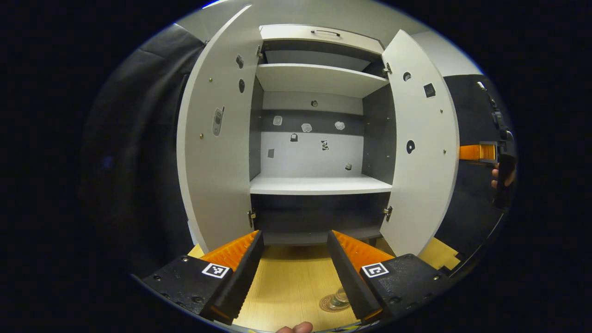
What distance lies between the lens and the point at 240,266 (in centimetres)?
7.8

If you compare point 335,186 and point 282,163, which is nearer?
point 335,186

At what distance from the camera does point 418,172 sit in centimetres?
29.0

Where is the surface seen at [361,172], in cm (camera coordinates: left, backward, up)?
(-32.6, -67.7, -1.8)

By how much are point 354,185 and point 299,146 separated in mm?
316

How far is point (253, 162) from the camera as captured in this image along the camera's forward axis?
1.730ft

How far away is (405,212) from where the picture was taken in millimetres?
324

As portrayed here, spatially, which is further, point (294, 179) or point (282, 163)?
point (282, 163)

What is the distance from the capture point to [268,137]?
0.64 m

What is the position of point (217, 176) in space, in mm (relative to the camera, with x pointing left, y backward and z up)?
(124, -210, -14)

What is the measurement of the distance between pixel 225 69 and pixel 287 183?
1.331 feet

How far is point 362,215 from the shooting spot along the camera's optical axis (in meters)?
0.57

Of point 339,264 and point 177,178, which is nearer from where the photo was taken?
point 339,264

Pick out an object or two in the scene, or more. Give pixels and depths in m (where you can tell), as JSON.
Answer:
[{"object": "white cabinet", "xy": [319, 184], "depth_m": 0.477}, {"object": "wooden tabletop", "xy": [286, 282]}, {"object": "round patterned coaster", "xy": [326, 305]}]

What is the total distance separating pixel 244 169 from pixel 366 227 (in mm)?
483

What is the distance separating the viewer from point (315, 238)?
0.43 m

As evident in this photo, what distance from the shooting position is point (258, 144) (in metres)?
0.60

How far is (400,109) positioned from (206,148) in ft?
1.67
